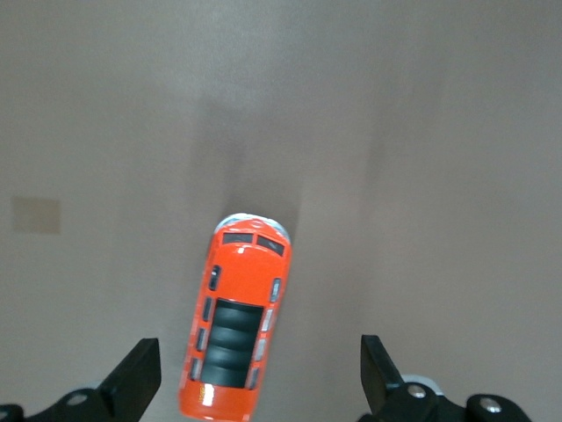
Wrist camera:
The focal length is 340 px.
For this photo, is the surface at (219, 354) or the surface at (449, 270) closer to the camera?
the surface at (219, 354)

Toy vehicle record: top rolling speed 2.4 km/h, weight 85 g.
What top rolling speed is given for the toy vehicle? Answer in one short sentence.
The toy vehicle's top rolling speed is given as 2.4 km/h.

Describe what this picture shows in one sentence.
Seen from above, an orange toy vehicle with a dark panel on its roof sits on a plain grey surface between the two black fingers of a gripper.

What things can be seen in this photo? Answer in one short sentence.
An orange toy vehicle, two black gripper fingers and a small tan square on a grey surface.

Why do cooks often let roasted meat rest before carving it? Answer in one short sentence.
Resting helps the meat keep more of its juices when it is cut.

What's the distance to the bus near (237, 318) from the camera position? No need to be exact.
19 cm

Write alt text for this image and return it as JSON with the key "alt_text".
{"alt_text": "Orange toy vehicle seen from above on a grey surface, with black gripper fingers at the bottom corners"}

